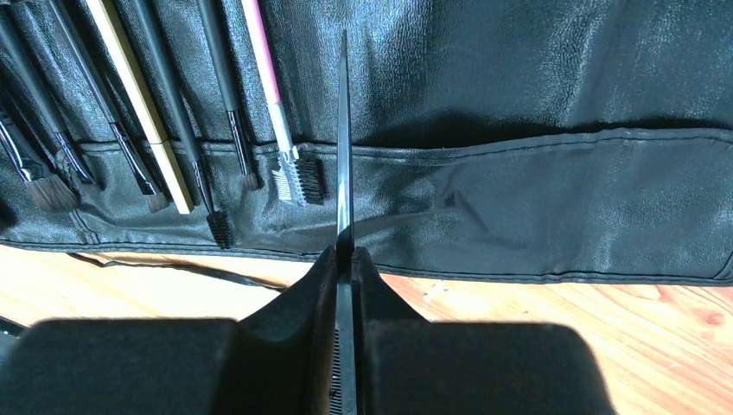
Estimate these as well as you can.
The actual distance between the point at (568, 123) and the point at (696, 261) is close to 9.0 cm.
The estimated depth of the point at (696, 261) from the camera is 15.7 cm.
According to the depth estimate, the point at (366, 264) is 11.7 cm from the camera.
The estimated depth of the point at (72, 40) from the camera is 14.6 cm.
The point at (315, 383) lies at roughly 6.4 cm from the camera.
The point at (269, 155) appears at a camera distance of 16.5 cm.
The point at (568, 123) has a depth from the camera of 13.4 cm.
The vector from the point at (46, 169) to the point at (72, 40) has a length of 8.6 cm.
